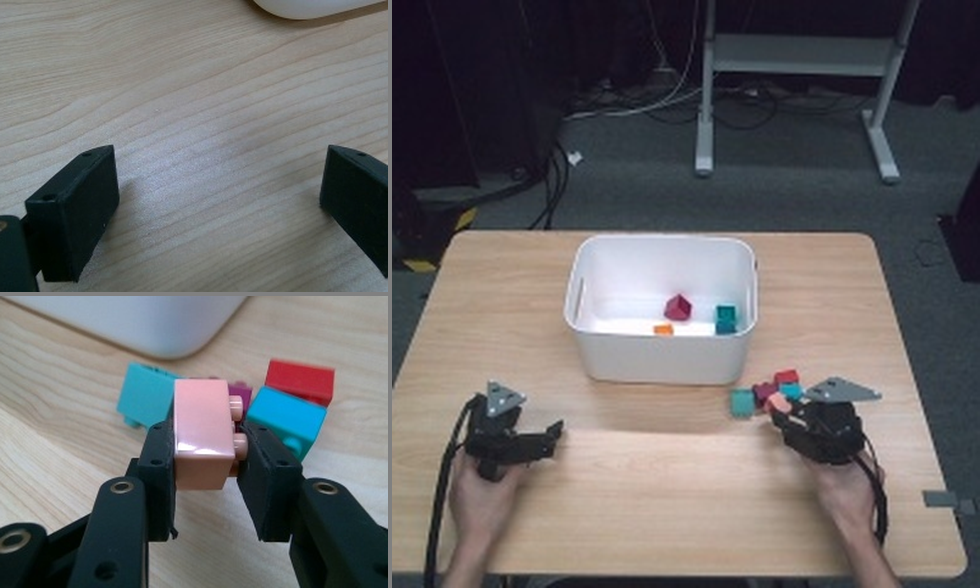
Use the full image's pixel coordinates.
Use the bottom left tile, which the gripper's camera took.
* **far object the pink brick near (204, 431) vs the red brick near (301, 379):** red brick
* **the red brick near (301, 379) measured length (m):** 0.031
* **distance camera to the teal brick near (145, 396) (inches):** 5.8
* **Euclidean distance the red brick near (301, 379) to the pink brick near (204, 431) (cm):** 7.2
